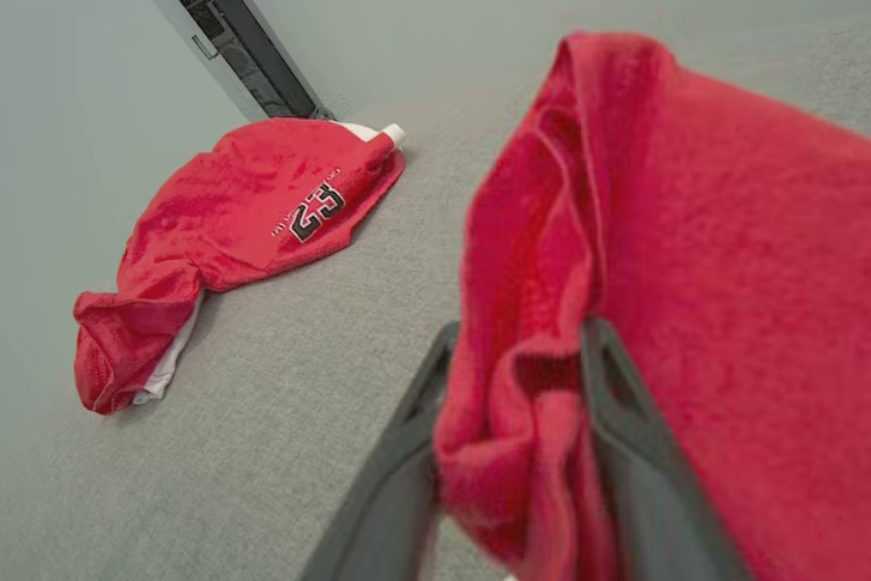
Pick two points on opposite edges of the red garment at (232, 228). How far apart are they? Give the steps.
Real size ~ 23.9 cm
Endpoints: (78, 341), (358, 137)
Size in pixels = sqrt((358 - 78)**2 + (341 - 137)**2) = 346 px
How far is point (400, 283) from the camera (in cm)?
29.2
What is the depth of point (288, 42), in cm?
106.5
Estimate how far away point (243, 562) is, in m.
0.221
